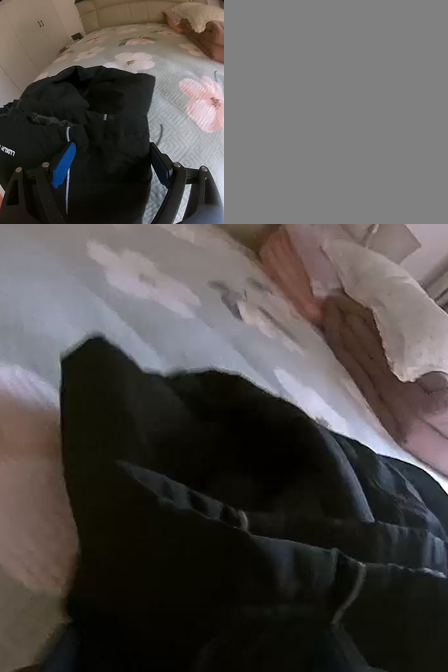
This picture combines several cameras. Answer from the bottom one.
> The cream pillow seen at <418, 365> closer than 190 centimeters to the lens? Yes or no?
Yes.
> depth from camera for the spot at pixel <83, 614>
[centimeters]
The depth is 14.5 centimeters.
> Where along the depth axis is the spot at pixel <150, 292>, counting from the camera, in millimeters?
The camera is 472 millimeters from the spot at pixel <150, 292>.
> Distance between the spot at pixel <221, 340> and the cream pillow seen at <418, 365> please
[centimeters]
My estimate is 58.5 centimeters.
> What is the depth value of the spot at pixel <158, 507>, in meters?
It's 0.129 meters away.
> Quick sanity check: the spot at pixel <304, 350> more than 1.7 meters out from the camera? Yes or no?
No.
